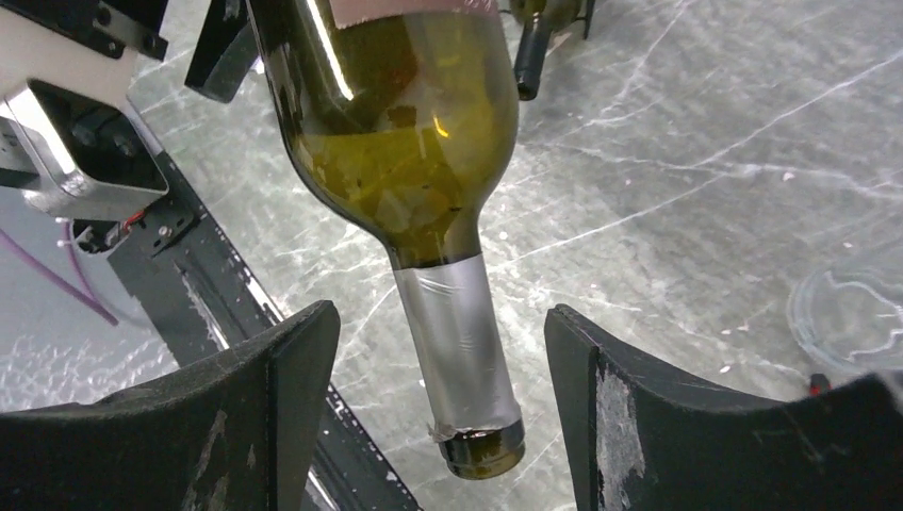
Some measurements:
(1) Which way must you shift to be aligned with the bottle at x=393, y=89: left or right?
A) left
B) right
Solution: A)
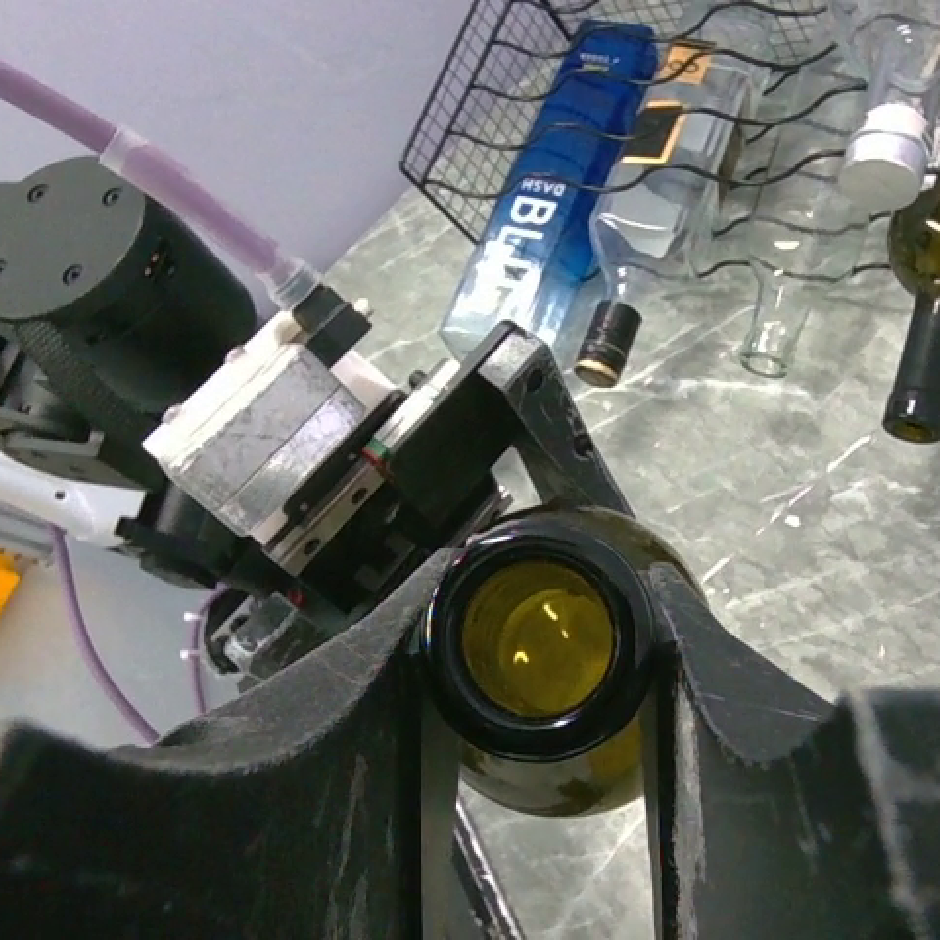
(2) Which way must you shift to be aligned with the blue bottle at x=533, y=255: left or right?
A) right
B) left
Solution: B)
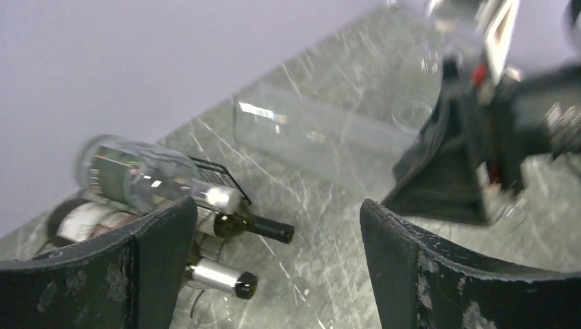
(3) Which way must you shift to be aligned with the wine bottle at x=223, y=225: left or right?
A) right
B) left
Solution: B)
